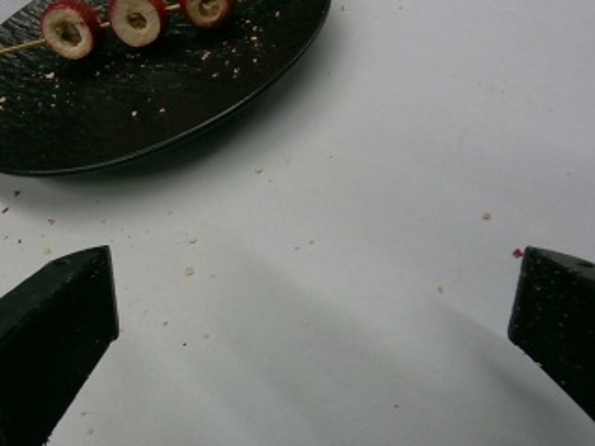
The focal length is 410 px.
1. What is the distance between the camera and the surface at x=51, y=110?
19.7 cm
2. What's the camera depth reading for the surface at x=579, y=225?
13.0 cm
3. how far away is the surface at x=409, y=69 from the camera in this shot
18.5 cm
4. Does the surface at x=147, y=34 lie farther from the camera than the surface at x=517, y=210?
yes
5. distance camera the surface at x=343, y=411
11.1 cm
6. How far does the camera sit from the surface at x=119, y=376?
12.6 cm
